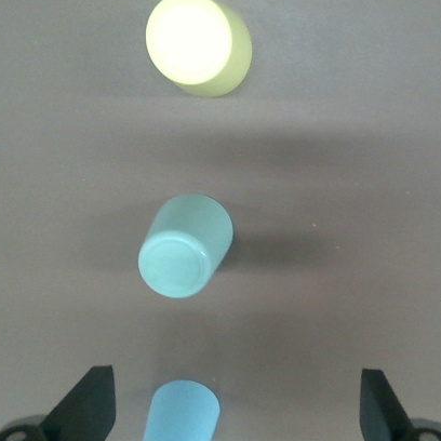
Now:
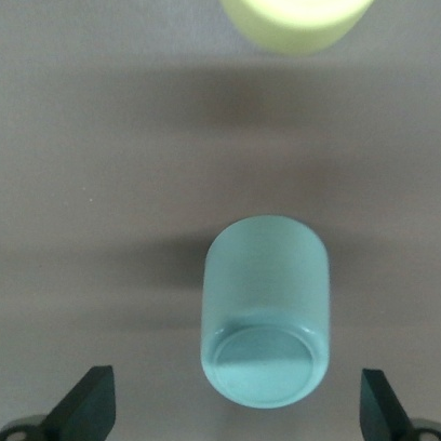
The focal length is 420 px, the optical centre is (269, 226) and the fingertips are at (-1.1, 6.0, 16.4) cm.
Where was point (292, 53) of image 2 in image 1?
[205, 96]
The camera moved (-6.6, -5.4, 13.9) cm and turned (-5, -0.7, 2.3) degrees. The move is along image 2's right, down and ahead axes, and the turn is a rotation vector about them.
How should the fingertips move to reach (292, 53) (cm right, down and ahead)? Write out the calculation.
In image 1: (205, 96)
Lens distortion: small
With the camera's turn undone = (205, 96) rotated by (5, 0.7, -2.3) degrees = (202, 58)
Parallax in x = 202 - 292 = -90 px
Pixels from centre = 202 - 269 = -67 px
Depth = (focal length * move right - pixels from centre * move ahead) / parallax = (420 * (-6.6) - (-67) * 13.9) / (-90) = (-2772 - (-931.3)) / (-90) = -1840.7 / (-90) = 20.5 cm
Right of the camera = (x - centre x) * depth / focal length = (292 - 269) * 20.5 / 420 = 1.1 cm
Down from the camera = (y - centre y) * depth / focal length = (53 - 226) * 20.5 / 420 = -8.4 cm
Offset = (right, down, depth) - fingertips = (1.1, -8.4, 20.5) - (-1.1, 6.0, 16.4) = (2.2, -14.4, 4.1) cm
Between the fingers? no
